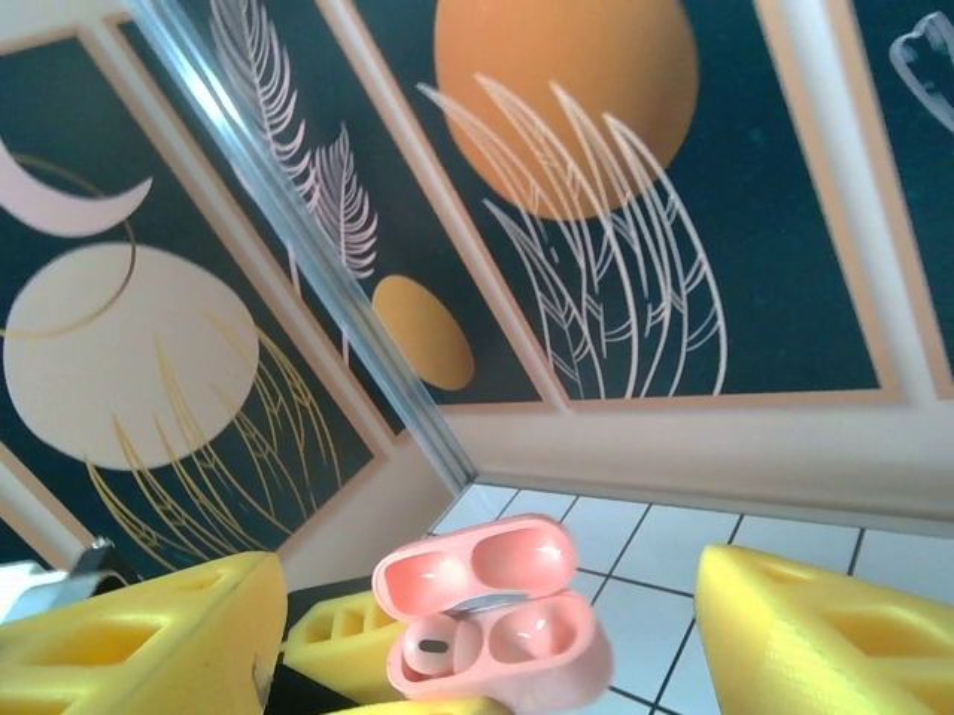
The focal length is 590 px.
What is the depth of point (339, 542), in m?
0.79
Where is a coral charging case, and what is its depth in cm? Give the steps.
Position in the image: (534, 654)
Edge pixels: (401, 636), (589, 605)
Size in pixels = √((589 - 401)² + (636 - 605)²) = 191 px
Real size ≈ 5.2 cm
Depth = focal length × real size / size in pixels = 590 × 5.2 / 191 = 16.1 cm
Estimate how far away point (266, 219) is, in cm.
76.3
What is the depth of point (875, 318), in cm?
40.9
